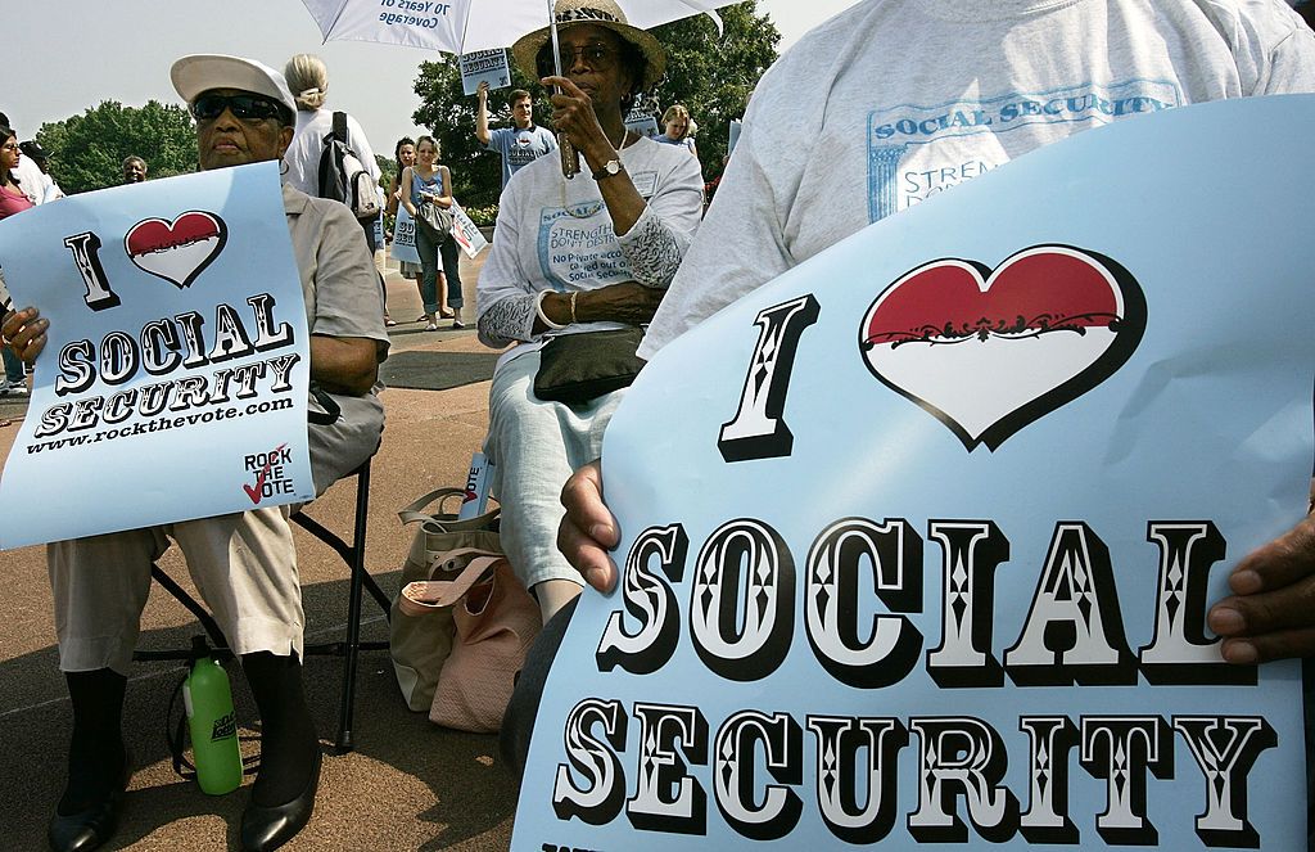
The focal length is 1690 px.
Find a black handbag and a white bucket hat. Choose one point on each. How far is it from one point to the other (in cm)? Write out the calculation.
Black handbag: at (588, 365), depth: about 299.2 cm
White bucket hat: at (229, 76), depth: about 306.0 cm
Offset across the image: about 83.6 cm
Depth offset = 306.0 - 299.2 = 6.8 cm
Straight-line distance = sqrt(offset across the image^2 + depth offset^2) = sqrt(83.6^2 + 6.8^2) = 83.9 cm
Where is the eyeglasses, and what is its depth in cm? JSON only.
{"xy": [235, 107], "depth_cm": 307.0}
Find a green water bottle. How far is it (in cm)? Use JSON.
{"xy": [212, 724], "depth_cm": 278.9}
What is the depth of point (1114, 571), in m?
1.700
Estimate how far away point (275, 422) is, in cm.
271.9
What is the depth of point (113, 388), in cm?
276.2
